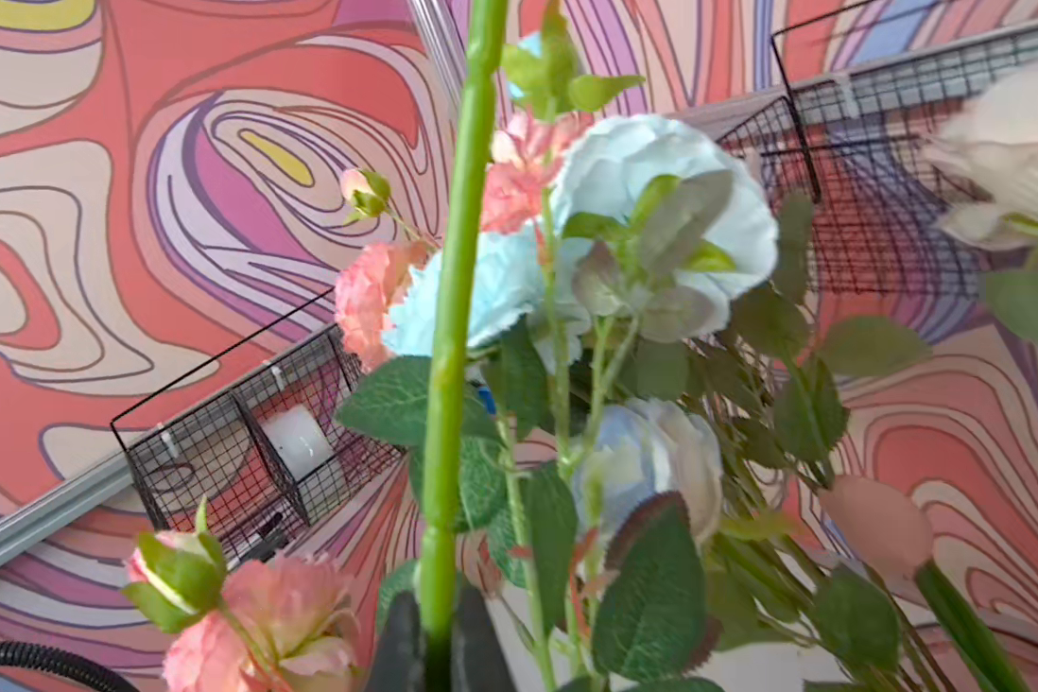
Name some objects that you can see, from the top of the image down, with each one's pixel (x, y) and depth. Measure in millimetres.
1. pink artificial flower: [528, 153], 222 mm
2. white artificial flower: [606, 172], 211 mm
3. light blue artificial flower: [508, 284], 204 mm
4. pink artificial flower: [365, 293], 352 mm
5. white artificial flower: [642, 450], 223 mm
6. black wire basket: [269, 457], 725 mm
7. pink artificial flower: [885, 528], 297 mm

